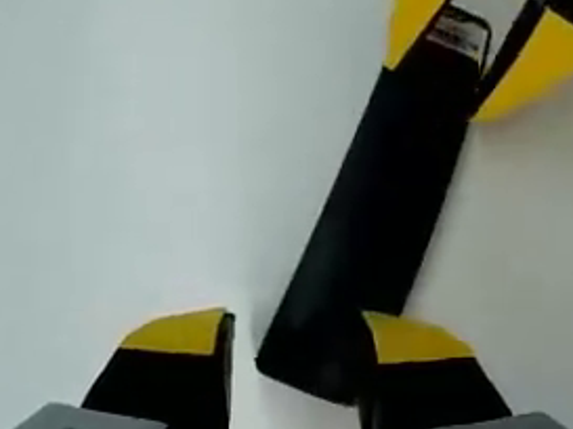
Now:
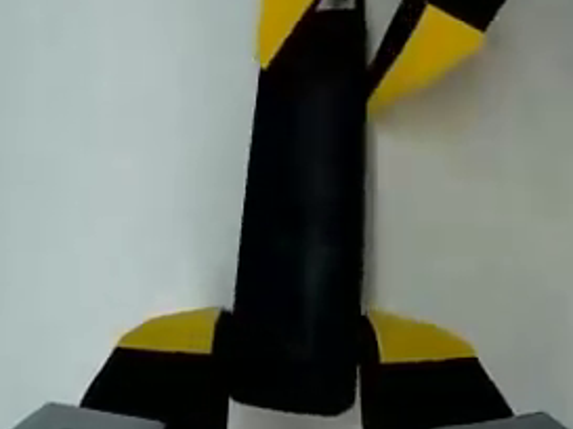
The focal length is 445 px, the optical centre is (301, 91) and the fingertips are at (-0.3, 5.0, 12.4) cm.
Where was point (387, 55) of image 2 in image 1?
[502, 65]
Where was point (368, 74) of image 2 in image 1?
[481, 83]
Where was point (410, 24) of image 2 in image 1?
[525, 34]
